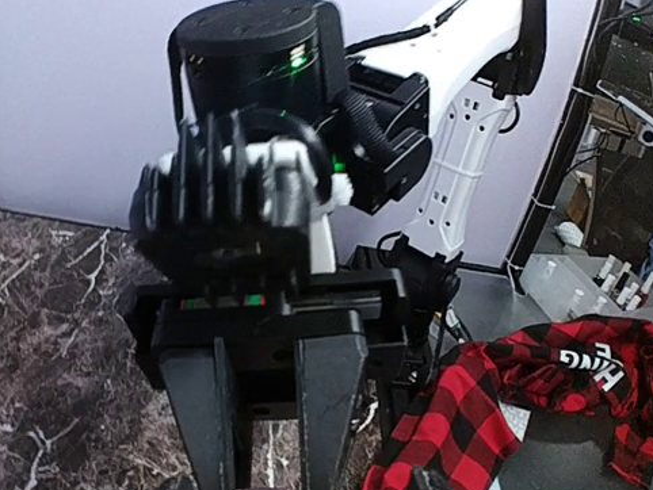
Of pixel [344, 242] and pixel [142, 81], the one nearer the lens is pixel [142, 81].
Pixel [157, 286] lies at roughly 16 cm from the camera.
Seen from the camera, pixel [57, 260] lies at a depth of 59 cm.
The depth of pixel [626, 125] is 69 cm.
As the crow flies, pixel [218, 168] to pixel [57, 260] is 62 cm.
The distance of pixel [344, 242] from pixel [157, 286] is about 64 cm.
The 3D distance between pixel [424, 424] and pixel [626, 125] comes to 64 cm.
Pixel [218, 168] lies at roughly 8 cm from the camera.
